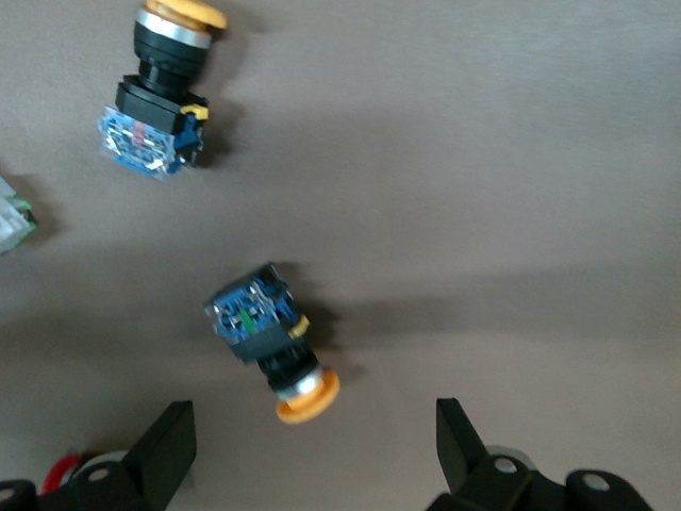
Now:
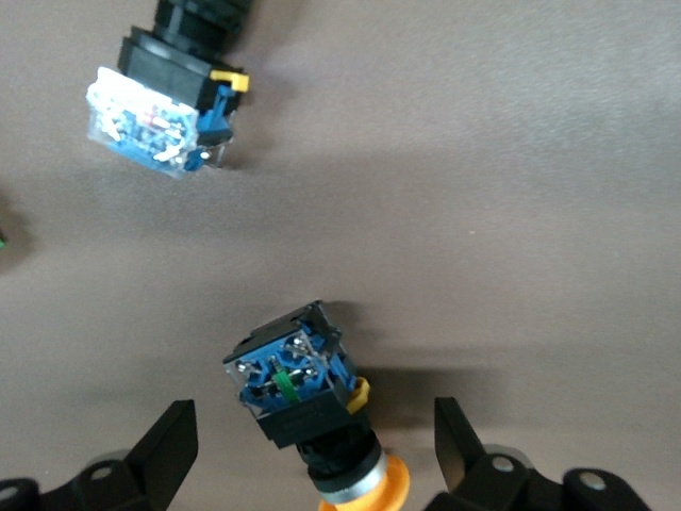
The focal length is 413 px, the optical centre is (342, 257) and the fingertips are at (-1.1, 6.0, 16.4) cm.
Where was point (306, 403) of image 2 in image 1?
[261, 332]
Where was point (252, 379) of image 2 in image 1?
[224, 317]
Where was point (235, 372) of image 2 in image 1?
[212, 313]
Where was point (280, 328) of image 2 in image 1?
[242, 282]
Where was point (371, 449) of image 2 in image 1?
[309, 363]
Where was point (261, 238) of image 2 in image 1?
[227, 218]
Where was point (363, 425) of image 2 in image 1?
[302, 347]
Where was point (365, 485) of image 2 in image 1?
[306, 389]
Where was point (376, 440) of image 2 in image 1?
[314, 357]
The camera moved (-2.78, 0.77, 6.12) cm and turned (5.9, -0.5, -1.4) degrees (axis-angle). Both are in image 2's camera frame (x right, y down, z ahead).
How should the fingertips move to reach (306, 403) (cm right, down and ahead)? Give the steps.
Same point in image 1: (261, 332)
Lens distortion: small
Corrected for the turn = (261, 332) rotated by (-5.9, 0.5, 1.4) degrees = (260, 375)
Parallax in x = 260 − 306 = -46 px
Pixels from centre = 260 − 342 = -82 px
Depth = (focal length × move right − pixels from centre × move ahead) / parallax = (413 × (-2.78) − (-82) × 6.12) / (-46) = (-1148.14 − (-501.84)) / (-46) = -646.3 / (-46) = 14.0 cm
Right of the camera = (x − centre x) × depth / focal length = (306 − 342) × 14.0 / 413 = -1.2 cm
Down from the camera = (y − centre y) × depth / focal length = (403 − 257) × 14.0 / 413 = 4.9 cm
Offset = (right, down, depth) − fingertips = (-1.2, 4.9, 14.0) − (-1.1, 6.0, 16.4) = (-0.1, -1.1, -2.4) cm
Between the fingers? maybe
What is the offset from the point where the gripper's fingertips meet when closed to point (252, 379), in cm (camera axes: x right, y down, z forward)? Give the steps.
Same point in image 1: (224, 317)
Lens distortion: small
Corrected for the turn = (224, 317) rotated by (-5.9, 0.5, 1.4) degrees = (224, 358)
Parallax in x = 224 − 252 = -28 px
Pixels from centre = 224 − 342 = -118 px
Depth = (focal length × move right − pixels from centre × move ahead) / parallax = (413 × (-2.78) − (-118) × 6.12) / (-28) = (-1148.14 − (-722.16)) / (-28) = -425.98 / (-28) = 15.2 cm
Right of the camera = (x − centre x) × depth / focal length = (252 − 342) × 15.2 / 413 = -3.3 cm
Down from the camera = (y − centre y) × depth / focal length = (379 − 257) × 15.2 / 413 = 4.5 cm
Offset = (right, down, depth) − fingertips = (-3.3, 4.5, 15.2) − (-1.1, 6.0, 16.4) = (-2.2, -1.5, -1.2) cm
Between the fingers? maybe
